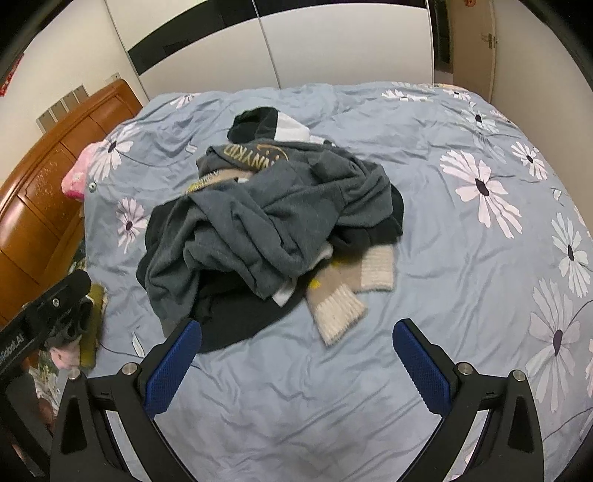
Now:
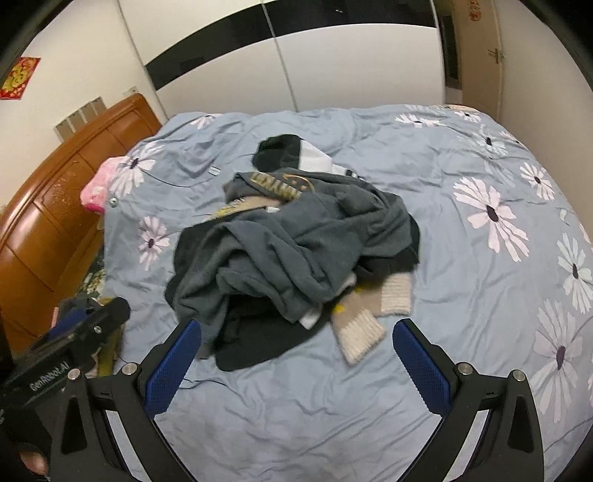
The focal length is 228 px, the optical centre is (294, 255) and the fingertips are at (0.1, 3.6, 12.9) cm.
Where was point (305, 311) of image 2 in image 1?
[278, 286]
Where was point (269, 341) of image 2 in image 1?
[242, 320]
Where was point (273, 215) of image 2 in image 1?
[243, 185]
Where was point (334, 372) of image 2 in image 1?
[310, 353]
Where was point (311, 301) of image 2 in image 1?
[282, 275]
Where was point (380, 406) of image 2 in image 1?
[363, 391]
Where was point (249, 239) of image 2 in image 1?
[213, 209]
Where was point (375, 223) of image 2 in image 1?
[352, 190]
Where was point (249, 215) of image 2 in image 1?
[218, 186]
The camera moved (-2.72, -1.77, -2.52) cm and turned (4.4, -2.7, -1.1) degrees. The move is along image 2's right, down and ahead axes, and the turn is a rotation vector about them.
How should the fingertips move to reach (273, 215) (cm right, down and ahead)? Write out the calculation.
Match in image 1: (243, 185)
Lens distortion: too large to triangulate
Depth ≈ 35.3 cm
Right of the camera = (x - centre x) * depth / focal length = (273 - 294) * 35.3 / 228 = -3.3 cm
Down from the camera = (y - centre y) * depth / focal length = (215 - 255) * 35.3 / 228 = -6.2 cm
From the fingertips = (right, down, depth) - fingertips = (-3.3, -6.2, 35.3) - (0.1, 3.6, 12.9) = (-3.4, -9.8, 22.4) cm
Between the fingers? no
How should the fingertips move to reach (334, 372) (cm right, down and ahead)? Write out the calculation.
Match in image 1: (310, 353)
Lens distortion: too large to triangulate
Depth ≈ 31.5 cm
Right of the camera ≈ 6.1 cm
Down from the camera ≈ 18.2 cm
From the fingertips = (right, down, depth) - fingertips = (6.1, 18.2, 31.5) - (0.1, 3.6, 12.9) = (6.0, 14.6, 18.6) cm
Between the fingers? no
